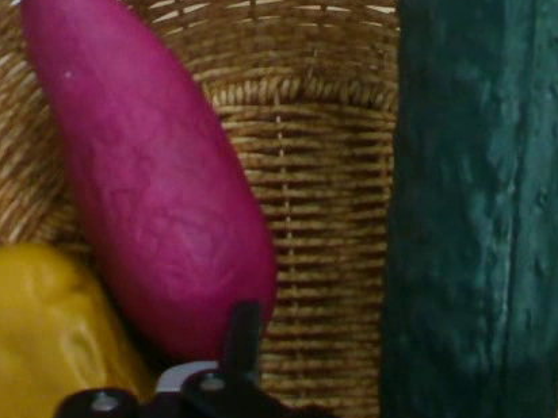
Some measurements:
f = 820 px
Operator: How far is the sweet potato at (148,165) from where the picture was taken (cm)?
Robot: roughly 20.8 cm
Operator: What is the distance between the camera and the cucumber at (492,152) (cm)?
Robot: roughly 15.3 cm
Operator: What depth would a depth sensor at the camera report for pixel (30,288) (cm)?
Robot: roughly 20.4 cm
Operator: What's the depth of pixel (79,89) in this frame (cm)?
Robot: roughly 21.0 cm
